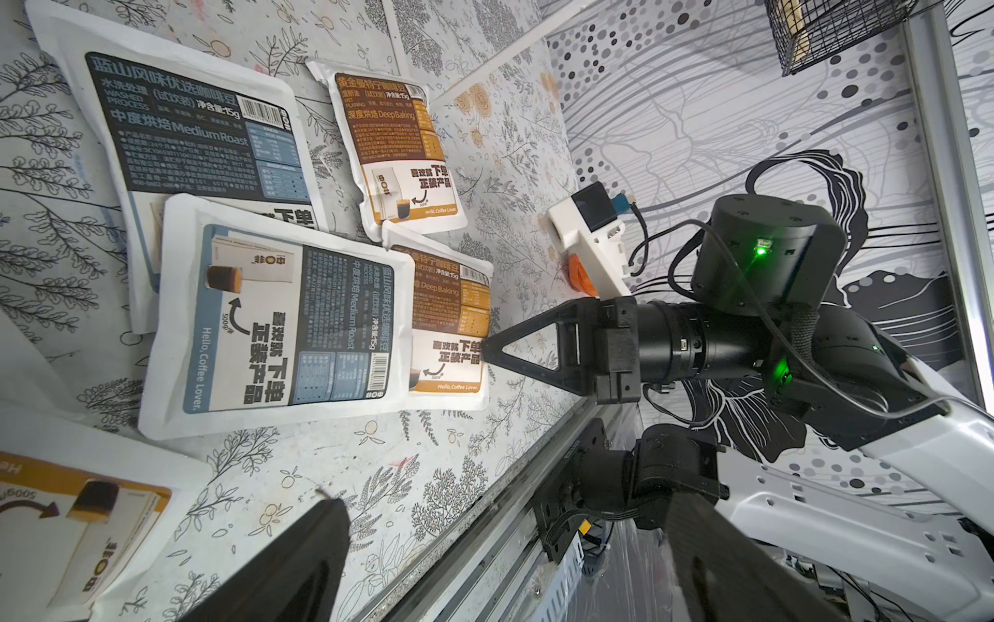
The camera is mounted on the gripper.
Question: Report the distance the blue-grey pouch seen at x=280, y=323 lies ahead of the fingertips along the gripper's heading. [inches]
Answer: 3.8in along the approach axis.

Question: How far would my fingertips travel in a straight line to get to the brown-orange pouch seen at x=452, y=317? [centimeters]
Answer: 17.7cm, roughly.

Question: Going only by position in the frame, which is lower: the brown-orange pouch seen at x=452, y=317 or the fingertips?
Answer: In the frame, the fingertips appear lower than the brown-orange pouch seen at x=452, y=317.

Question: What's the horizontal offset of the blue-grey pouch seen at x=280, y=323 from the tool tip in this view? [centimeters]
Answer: 11.5cm to the left.

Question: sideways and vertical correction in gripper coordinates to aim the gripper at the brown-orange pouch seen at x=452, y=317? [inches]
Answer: It's 1.5in to the left and 1.3in down.

